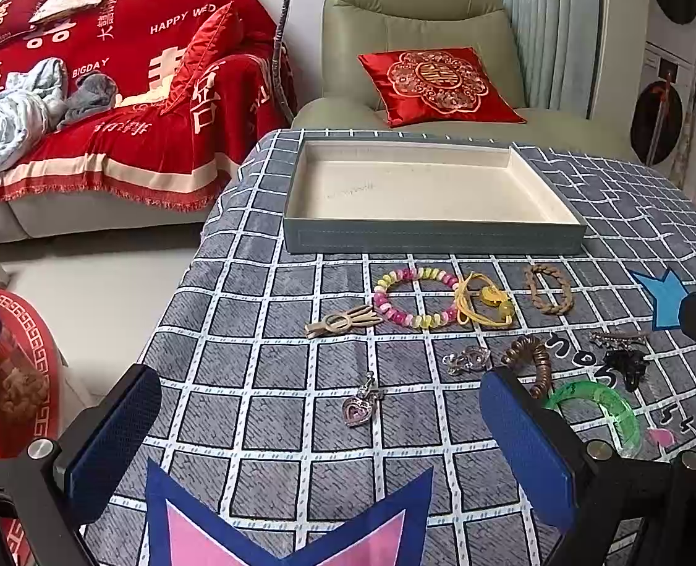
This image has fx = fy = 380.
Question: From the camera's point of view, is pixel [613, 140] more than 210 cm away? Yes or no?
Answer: no

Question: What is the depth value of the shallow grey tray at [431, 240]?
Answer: 32.2 cm

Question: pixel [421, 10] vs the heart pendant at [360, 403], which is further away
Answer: pixel [421, 10]

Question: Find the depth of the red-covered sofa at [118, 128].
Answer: 92.9 cm

